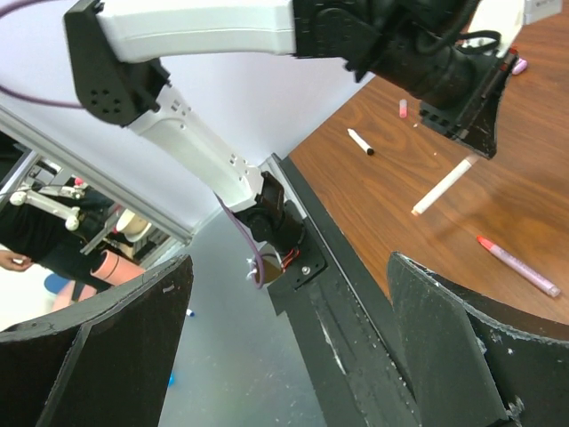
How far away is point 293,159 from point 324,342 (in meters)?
0.44

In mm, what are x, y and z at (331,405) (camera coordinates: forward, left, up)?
(434, -50, -232)

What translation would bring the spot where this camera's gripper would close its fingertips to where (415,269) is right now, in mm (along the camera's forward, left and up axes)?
(-31, -43, 1)

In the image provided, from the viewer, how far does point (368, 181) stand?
0.61 m

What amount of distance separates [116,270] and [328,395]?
23.37 inches

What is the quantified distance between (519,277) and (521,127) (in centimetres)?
22.6

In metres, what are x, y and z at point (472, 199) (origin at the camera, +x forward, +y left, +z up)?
(0.470, -0.245, 0.026)

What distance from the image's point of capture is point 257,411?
495mm

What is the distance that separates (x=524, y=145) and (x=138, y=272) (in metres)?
0.82

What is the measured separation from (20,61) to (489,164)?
2.547 feet

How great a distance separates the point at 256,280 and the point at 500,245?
39.8 centimetres

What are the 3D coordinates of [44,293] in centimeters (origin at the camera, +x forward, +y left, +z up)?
(247.7, 176.8, -53.0)

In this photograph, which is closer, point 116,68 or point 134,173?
point 116,68

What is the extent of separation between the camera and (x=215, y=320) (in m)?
0.66

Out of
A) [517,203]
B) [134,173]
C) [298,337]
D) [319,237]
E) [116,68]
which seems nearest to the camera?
[116,68]

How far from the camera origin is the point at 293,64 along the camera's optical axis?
75.1cm

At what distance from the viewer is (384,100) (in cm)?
70.8

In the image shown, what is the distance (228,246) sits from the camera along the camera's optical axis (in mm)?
764

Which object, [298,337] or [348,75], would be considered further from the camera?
[348,75]

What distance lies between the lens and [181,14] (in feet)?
1.01

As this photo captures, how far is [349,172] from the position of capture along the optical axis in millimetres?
657

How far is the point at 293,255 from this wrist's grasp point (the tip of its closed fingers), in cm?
46.5

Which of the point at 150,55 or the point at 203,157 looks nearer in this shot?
the point at 150,55

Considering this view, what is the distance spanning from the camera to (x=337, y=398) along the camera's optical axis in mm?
434

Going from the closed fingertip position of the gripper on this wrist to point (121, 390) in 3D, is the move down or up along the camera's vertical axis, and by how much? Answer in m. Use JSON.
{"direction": "down", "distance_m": 0.026}

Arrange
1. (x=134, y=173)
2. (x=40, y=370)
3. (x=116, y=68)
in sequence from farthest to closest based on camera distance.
(x=134, y=173) → (x=116, y=68) → (x=40, y=370)

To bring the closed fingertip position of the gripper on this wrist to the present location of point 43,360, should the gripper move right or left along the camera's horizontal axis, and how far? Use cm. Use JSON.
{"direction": "left", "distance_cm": 4.3}
